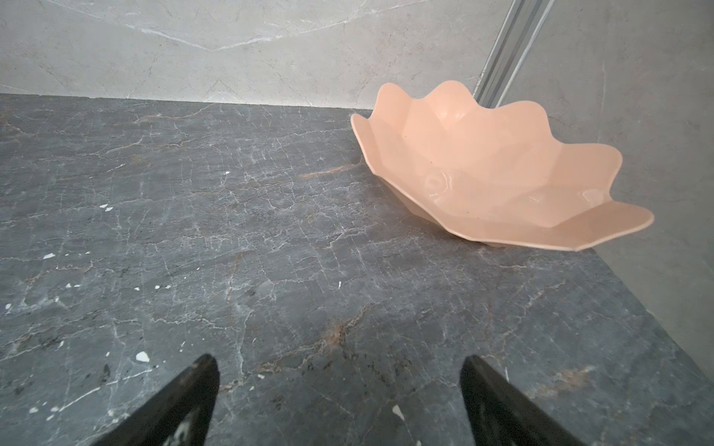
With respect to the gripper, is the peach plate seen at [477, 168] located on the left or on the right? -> right
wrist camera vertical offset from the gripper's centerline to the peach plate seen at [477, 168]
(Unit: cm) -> up: 0.6 cm
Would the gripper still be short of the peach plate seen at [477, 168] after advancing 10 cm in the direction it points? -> yes
